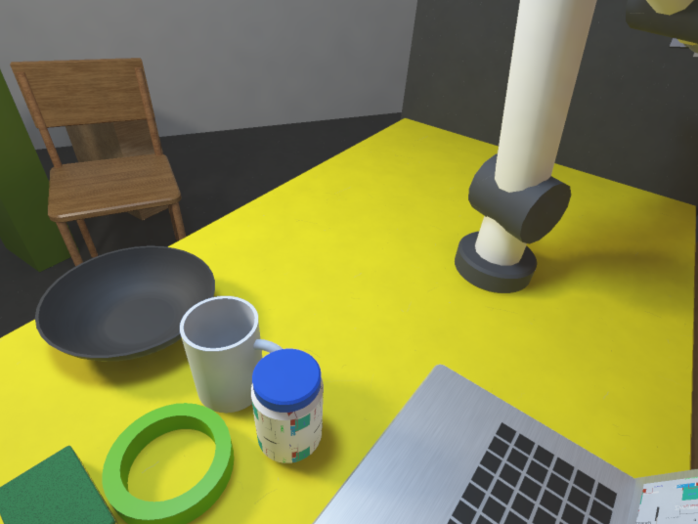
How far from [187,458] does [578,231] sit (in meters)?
0.696

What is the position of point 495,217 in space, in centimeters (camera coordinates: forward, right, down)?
(54.9, 19.1, -5.8)

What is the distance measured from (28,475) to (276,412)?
204mm

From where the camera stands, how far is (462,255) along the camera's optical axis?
0.603 meters

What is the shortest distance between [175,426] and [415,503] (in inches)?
9.17

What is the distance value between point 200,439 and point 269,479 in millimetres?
78

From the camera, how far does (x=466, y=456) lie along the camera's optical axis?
38.9cm

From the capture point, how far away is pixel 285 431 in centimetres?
34.7

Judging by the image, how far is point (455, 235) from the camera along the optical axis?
70.2 cm

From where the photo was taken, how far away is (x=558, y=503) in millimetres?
358

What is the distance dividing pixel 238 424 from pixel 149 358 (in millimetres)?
136

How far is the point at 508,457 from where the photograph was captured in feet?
1.278

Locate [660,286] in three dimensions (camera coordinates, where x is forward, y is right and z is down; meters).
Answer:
(0.628, 0.474, 0.039)

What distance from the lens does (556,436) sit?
1.345ft

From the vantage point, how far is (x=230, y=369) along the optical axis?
1.259 ft

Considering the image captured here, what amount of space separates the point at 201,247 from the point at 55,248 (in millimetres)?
1728

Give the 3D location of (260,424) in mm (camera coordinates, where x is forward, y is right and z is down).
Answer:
(356, -75, 138)

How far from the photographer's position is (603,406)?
17.91 inches
